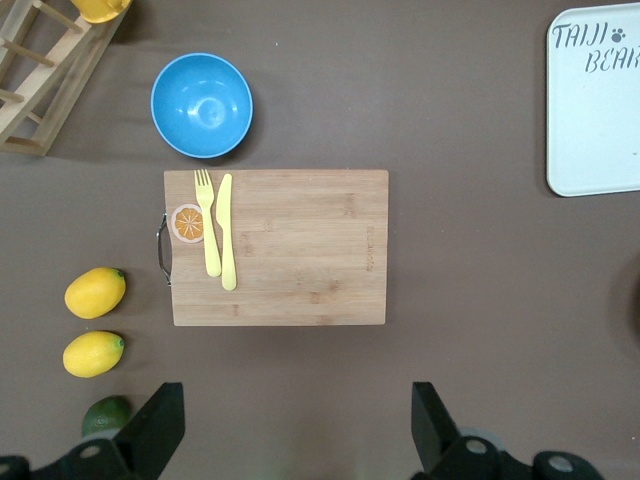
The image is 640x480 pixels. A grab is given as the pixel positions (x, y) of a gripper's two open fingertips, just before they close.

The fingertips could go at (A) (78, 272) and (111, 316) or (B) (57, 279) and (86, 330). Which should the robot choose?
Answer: A

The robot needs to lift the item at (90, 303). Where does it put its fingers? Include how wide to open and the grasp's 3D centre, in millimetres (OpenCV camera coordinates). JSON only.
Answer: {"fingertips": [[85, 265], [115, 315]], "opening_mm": 86, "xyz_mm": [-330, 69, 572]}

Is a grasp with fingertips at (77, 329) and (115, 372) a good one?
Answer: Yes

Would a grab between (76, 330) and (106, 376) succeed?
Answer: Yes

